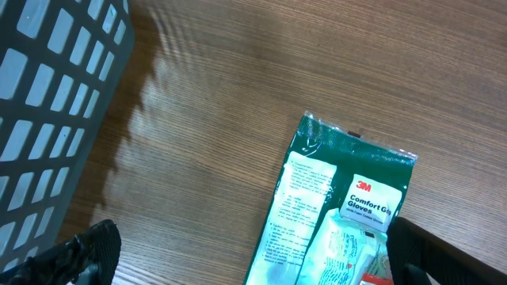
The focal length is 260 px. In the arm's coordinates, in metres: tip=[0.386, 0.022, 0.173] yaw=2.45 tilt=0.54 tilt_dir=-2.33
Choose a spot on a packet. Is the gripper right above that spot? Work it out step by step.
Packet: at (338, 169)
Where the gripper would land: (246, 188)
Gap right in the picture ≈ 0.097 m
Gap up in the picture ≈ 0.022 m
Picture right, in the arm's axes = (cos(yaw), sin(yaw)) = (cos(2.45), sin(2.45)) = (-0.770, 0.638)
Picture up, in the arm's axes = (-sin(yaw), cos(yaw)) = (-0.638, -0.770)
Move = gap right × picture right + gap up × picture up = 0.097 × (-0.770, 0.638) + 0.022 × (-0.638, -0.770) = (-0.089, 0.045) m
Goal = tip + move = (0.386, 0.022) + (-0.089, 0.045) = (0.297, 0.067) m
Length of the move = √((-0.089)² + 0.045²) = 0.100 m
Lined up (within 0.02 m)? 0.100 ≥ 0.02, so no
